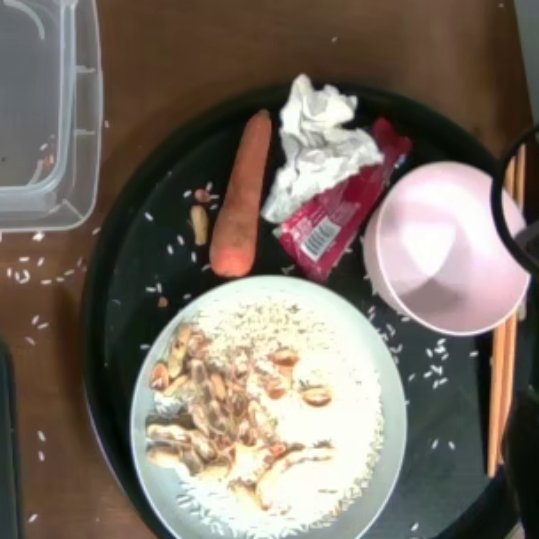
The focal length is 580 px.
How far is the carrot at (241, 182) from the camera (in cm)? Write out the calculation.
Physical size ≈ 11.4 cm
Opposite edges: (230, 275), (250, 120)
Apparent size = √((250 − 230)² + (275 − 120)²) = 156 px
Depth = focal length × physical size / apparent size = 580 × 11.4 / 156 = 42.4 cm
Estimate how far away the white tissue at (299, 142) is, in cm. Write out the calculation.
Physical size ≈ 6.8 cm
Opposite edges: (280, 110), (328, 189)
Apparent size = √((328 − 280)² + (189 − 110)²) = 92 px
Depth = focal length × physical size / apparent size = 580 × 6.8 / 92 = 42.9 cm
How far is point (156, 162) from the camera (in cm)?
40.0
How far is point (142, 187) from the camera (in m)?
0.40
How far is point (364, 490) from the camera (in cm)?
38.9
